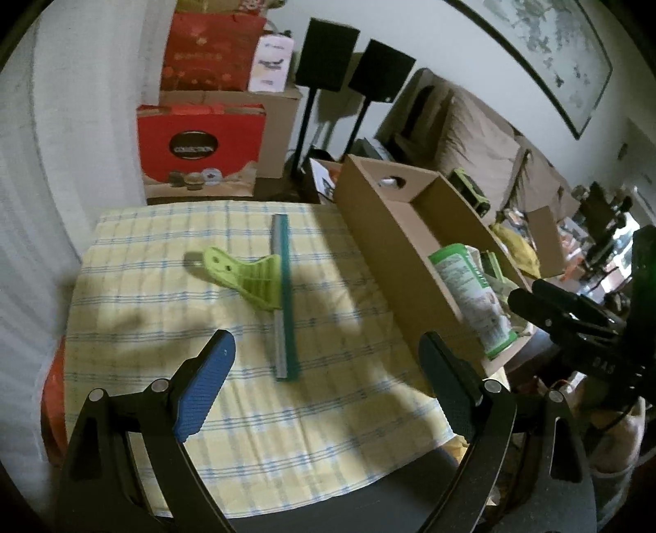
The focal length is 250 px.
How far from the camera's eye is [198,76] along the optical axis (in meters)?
0.416

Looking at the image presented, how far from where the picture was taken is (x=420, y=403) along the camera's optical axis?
0.253 metres

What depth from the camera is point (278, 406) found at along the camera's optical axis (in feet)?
0.701

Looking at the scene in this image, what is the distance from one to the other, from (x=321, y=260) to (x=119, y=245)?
288 mm

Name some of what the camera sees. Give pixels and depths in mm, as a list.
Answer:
- checked tablecloth (163, 328): 223 mm
- green squeegee (262, 282): 292 mm

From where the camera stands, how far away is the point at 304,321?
283mm

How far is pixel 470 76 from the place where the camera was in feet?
2.653

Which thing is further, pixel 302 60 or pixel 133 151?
pixel 302 60

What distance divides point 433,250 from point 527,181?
121.3cm

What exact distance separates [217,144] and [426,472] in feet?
2.270

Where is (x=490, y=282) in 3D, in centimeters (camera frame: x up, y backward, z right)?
(-2.3, -28.9, 22.2)

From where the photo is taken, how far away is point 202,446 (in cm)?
16.5

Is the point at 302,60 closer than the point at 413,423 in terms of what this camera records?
No

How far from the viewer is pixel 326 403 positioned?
0.753ft

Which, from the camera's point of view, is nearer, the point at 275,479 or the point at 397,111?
the point at 275,479

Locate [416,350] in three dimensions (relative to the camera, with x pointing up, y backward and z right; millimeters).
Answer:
(-106, -289, 114)

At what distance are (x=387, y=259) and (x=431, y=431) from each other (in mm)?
227

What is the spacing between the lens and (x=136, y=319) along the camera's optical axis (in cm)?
21.5
